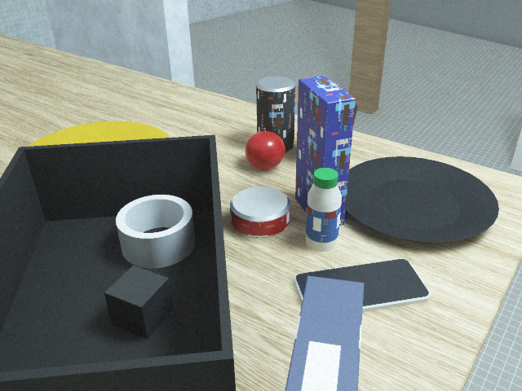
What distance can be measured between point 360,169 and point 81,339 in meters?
0.48

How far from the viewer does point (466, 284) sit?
62.3 cm

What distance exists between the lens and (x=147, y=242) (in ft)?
2.06

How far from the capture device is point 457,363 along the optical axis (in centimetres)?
52.7

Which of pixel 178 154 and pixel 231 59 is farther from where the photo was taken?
pixel 231 59

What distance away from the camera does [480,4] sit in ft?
12.13

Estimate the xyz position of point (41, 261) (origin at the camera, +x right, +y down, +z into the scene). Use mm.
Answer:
(-285, 85, 667)

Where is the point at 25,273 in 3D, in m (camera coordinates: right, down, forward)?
(-0.296, 0.098, 0.648)

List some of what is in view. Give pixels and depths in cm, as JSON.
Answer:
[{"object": "can", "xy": [276, 107], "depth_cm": 85.1}]

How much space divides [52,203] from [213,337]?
0.33m

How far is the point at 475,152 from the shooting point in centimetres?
234.6

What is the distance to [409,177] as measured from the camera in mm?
823

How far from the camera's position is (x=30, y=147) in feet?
2.23

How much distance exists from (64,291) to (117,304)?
112 millimetres

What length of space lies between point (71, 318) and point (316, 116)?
378 mm

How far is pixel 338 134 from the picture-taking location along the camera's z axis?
64.3cm

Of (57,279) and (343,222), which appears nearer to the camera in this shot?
(57,279)

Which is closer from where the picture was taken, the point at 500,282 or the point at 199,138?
the point at 500,282
